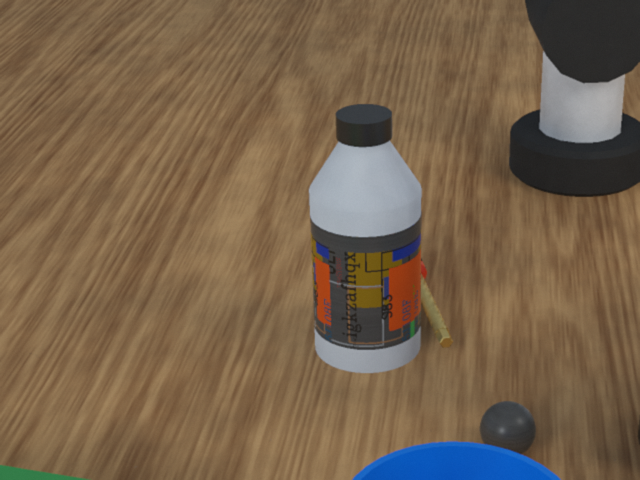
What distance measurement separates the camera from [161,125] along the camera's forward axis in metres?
1.046

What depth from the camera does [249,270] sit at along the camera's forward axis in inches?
31.80

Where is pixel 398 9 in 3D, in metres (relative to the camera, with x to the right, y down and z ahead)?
(0.084, -0.247, 1.332)

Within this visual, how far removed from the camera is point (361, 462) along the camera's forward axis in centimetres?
62.1

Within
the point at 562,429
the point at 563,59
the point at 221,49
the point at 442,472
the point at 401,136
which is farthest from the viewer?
the point at 221,49

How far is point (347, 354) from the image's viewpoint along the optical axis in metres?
0.691

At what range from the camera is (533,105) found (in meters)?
1.060

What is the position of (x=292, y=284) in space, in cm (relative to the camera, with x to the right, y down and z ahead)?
(-1.7, 2.8, 78.9)

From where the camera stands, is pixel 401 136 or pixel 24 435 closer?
pixel 24 435

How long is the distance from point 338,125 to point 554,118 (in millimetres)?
291

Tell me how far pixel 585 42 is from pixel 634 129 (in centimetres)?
9.8

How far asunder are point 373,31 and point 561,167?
430 mm

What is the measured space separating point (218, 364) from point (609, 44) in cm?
35.5

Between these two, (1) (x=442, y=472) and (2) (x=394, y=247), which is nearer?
(1) (x=442, y=472)

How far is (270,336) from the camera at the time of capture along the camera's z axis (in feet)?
2.403

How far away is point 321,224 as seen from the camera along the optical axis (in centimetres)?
66.6

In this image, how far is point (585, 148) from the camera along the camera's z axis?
0.882 meters
